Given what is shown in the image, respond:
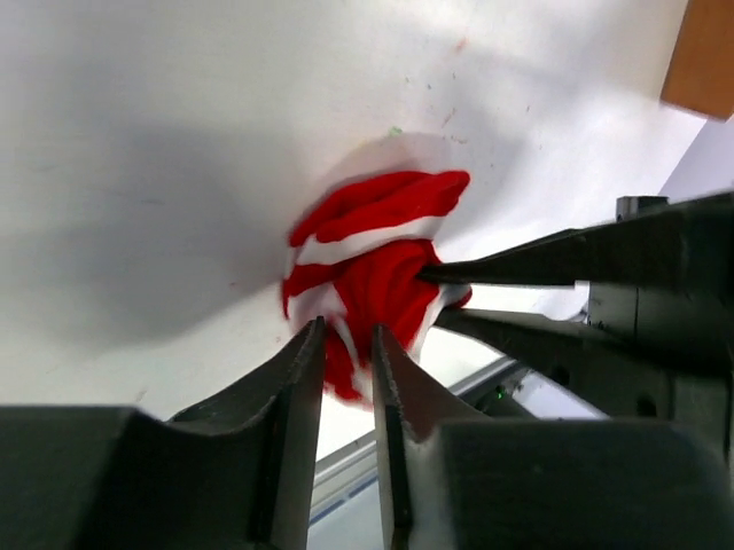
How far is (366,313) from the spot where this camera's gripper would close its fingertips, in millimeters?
9

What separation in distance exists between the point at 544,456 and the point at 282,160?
0.399ft

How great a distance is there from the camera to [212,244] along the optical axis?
13.7cm

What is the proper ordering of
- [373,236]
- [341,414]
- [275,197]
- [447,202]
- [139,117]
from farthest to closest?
[341,414] → [447,202] → [373,236] → [275,197] → [139,117]

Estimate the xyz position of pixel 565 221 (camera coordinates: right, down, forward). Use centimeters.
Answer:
(16.1, -4.5, 35.9)

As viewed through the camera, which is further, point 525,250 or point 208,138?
point 525,250

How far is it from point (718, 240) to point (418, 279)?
0.334 feet

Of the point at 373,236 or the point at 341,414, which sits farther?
the point at 341,414

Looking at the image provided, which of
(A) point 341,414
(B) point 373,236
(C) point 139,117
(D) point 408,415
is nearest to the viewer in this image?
(D) point 408,415

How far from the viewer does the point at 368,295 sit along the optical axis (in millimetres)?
157

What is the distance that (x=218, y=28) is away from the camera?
103mm

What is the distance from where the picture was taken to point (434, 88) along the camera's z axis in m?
0.165

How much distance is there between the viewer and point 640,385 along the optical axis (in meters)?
0.112

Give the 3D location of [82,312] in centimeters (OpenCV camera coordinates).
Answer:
(-7.7, 0.9, 12.0)

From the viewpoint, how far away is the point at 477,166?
21.8cm

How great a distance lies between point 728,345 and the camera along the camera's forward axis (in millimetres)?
100

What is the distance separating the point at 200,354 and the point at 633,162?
0.402m

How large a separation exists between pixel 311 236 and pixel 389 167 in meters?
0.044

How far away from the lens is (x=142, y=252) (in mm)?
122

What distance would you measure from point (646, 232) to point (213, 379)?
152 mm

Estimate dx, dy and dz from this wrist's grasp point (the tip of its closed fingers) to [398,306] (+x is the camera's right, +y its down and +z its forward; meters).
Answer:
(0.018, -0.007, 0.015)

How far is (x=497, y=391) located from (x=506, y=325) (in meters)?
0.345

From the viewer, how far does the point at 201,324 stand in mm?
153

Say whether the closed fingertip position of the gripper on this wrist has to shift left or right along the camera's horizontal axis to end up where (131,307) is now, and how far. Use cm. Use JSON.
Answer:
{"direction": "left", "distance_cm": 6.2}

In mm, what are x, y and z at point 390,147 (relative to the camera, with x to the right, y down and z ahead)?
(9, -49, 167)

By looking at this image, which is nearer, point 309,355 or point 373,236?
point 309,355

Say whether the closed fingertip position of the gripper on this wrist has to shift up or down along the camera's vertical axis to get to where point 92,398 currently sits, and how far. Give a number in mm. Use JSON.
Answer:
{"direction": "down", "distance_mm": 20}
